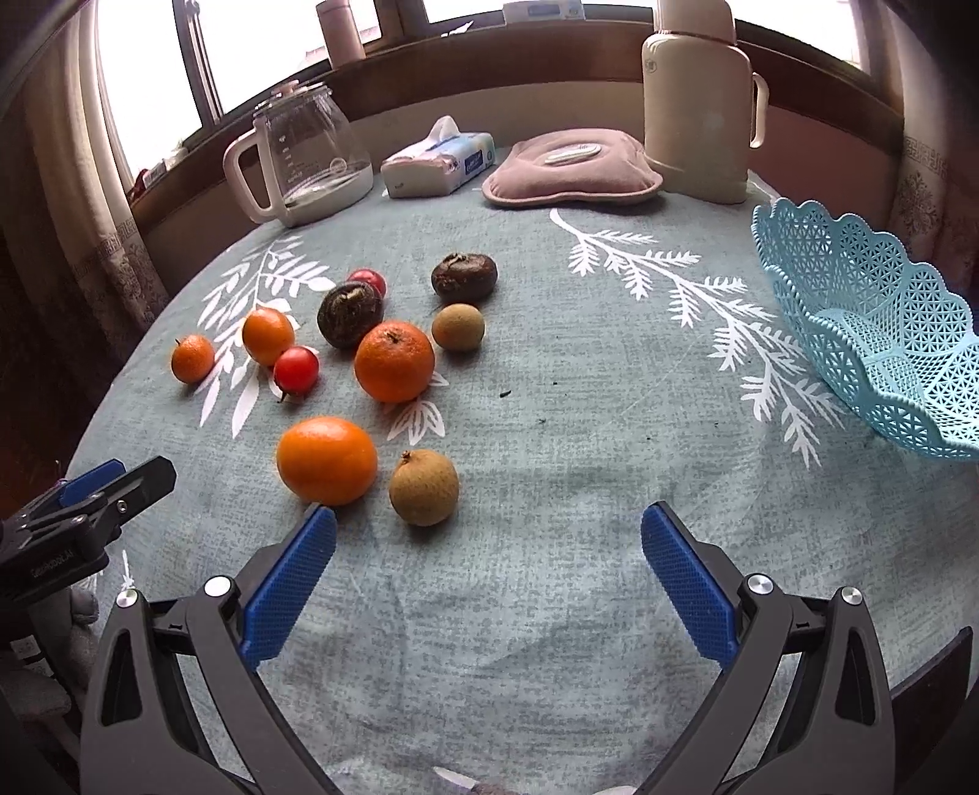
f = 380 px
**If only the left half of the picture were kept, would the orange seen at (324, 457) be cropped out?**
no

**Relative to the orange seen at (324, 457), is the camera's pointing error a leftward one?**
no

